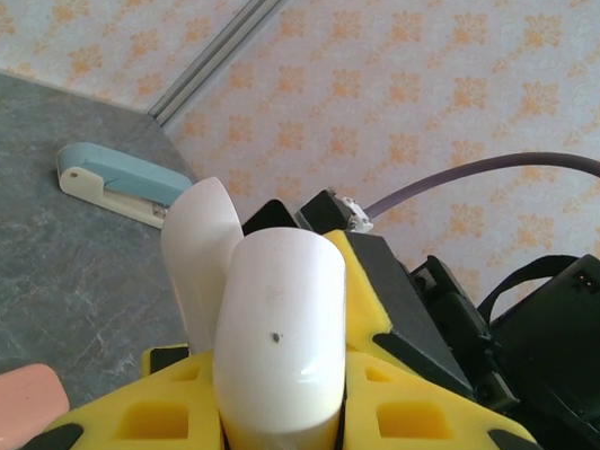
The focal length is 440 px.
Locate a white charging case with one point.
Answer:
[278, 327]

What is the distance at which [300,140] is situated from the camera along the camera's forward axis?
745 millimetres

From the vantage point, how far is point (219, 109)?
790 millimetres

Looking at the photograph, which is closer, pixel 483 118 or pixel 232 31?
pixel 483 118

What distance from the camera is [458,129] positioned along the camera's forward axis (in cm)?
66.7

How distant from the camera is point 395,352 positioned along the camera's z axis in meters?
0.112

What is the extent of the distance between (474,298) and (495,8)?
0.424m

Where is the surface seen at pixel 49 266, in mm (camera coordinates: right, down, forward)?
(-214, 36, 367)

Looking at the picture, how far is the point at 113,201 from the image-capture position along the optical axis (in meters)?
0.482

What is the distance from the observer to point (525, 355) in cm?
20.0

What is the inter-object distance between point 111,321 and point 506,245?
0.540 meters

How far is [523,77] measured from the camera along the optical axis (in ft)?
2.091

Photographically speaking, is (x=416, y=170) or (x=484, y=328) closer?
(x=484, y=328)

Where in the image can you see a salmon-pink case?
(14, 407)

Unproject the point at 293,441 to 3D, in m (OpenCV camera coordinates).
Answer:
(-0.001, 0.030, 0.063)

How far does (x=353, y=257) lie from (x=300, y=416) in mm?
68

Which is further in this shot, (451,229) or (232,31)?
(232,31)

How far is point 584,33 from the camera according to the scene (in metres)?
0.612

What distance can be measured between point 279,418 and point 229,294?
20 millimetres
